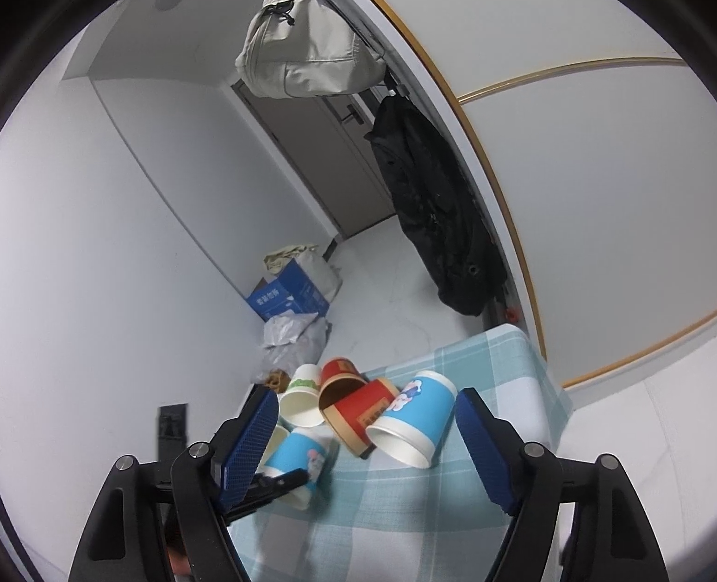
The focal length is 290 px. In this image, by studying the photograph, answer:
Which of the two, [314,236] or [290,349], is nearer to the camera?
[290,349]

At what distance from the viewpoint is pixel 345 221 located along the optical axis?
2619 millimetres

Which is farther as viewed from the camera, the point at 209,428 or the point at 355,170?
the point at 355,170

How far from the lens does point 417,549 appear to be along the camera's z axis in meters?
0.16

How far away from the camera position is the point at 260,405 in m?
0.09

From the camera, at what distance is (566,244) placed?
29.5cm

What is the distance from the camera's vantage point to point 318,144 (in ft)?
7.33

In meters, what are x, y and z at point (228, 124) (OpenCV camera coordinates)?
(-1.064, -1.388, 1.894)

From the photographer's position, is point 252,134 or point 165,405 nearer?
point 165,405

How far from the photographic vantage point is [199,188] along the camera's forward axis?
1469mm

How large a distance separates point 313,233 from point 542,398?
2.34 meters

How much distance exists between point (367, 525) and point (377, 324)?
42.13 inches

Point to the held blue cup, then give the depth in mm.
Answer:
(300, 461), 241 mm

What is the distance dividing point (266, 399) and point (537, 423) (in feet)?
0.75

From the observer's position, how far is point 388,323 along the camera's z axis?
1227 mm

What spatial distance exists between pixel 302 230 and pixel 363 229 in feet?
2.02

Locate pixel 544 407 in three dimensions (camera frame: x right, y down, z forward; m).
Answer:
(0.175, 0.107, 0.211)

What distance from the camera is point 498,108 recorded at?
0.23 m
